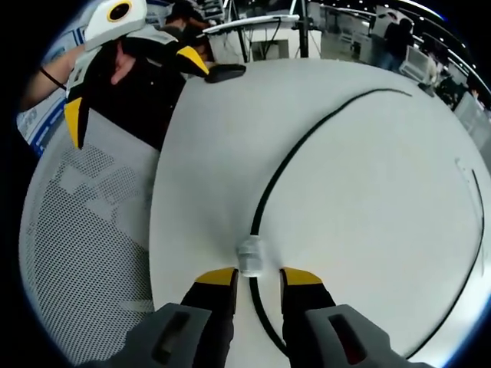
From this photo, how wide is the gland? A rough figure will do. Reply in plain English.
The real-world width of the gland is close to 2 centimetres.
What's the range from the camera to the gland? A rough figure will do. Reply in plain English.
From the lens, the gland is about 11 centimetres away.
